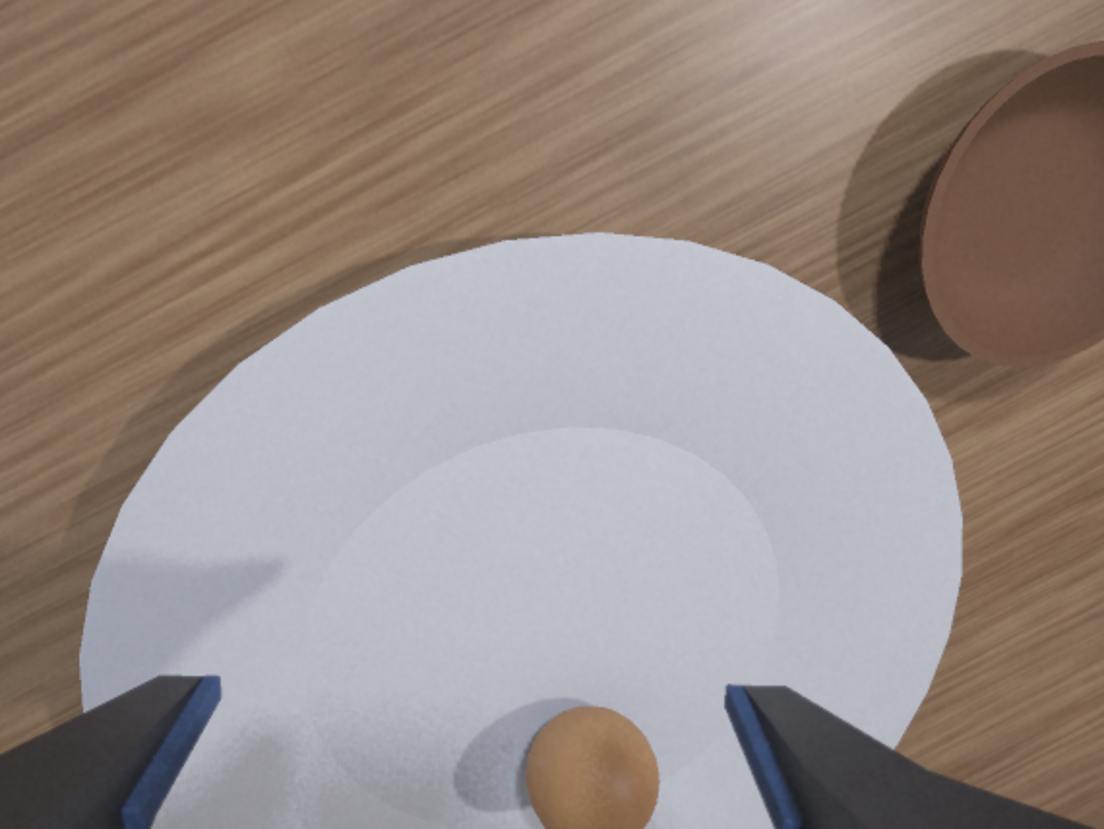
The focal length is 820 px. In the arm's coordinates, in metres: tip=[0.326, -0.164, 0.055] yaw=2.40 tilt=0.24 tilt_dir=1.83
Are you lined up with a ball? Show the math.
Ball: pixel (593, 779)
Spot straight below the gripper: (415, 442)
Offset right in the image ≈ 0.043 m
Offset up in the image ≈ -0.090 m
Image right, in the arm's axes = (cos(yaw), sin(yaw)) = (cos(2.40), sin(2.40)) = (-0.737, 0.675)
Image up, in the arm's axes = (-sin(yaw), cos(yaw)) = (-0.675, -0.737)
Move = offset right × image right + offset up × image up = 0.043 × (-0.737, 0.675) + (-0.090) × (-0.675, -0.737) = (0.029, 0.095) m
Goal = tip + move = (0.326, -0.164) + (0.029, 0.095) = (0.355, -0.069) m
Length of the move = √(0.029² + 0.095²) = 0.099 m
Lined up (within 0.02 m)? 0.099 ≥ 0.02, so no
